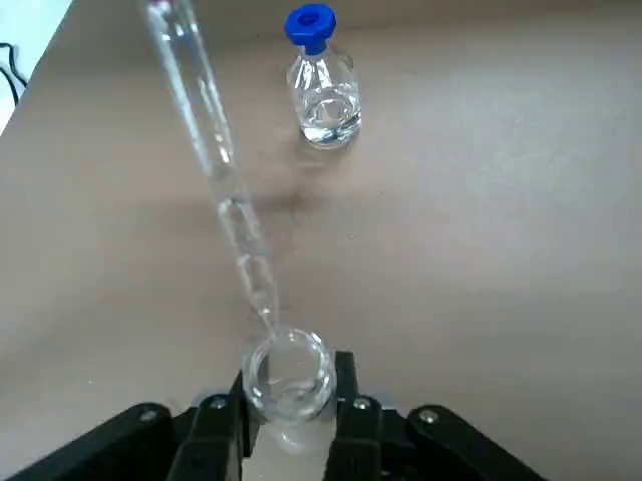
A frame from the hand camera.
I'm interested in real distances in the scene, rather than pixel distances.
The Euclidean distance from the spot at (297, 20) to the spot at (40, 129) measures 13.8 inches.
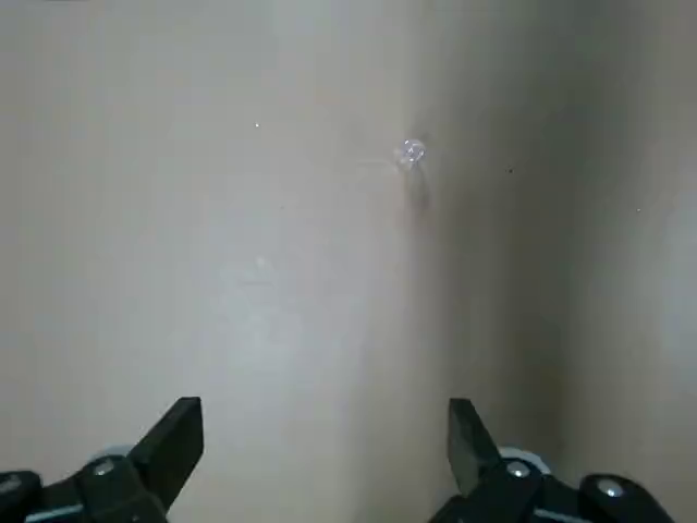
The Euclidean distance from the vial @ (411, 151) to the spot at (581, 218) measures 9.5 inches.
